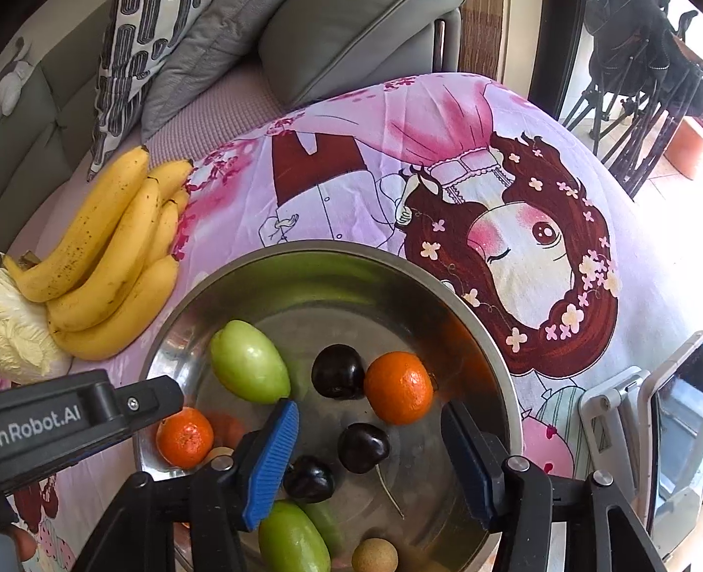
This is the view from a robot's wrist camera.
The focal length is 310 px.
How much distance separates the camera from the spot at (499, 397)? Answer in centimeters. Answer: approximately 12.3 centimeters
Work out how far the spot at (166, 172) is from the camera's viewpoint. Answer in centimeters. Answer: approximately 22.5 centimeters
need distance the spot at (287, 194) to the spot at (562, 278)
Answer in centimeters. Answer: approximately 22.0 centimeters
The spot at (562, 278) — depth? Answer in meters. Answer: approximately 0.163 meters
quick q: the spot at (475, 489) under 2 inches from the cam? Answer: no
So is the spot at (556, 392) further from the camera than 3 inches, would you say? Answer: yes
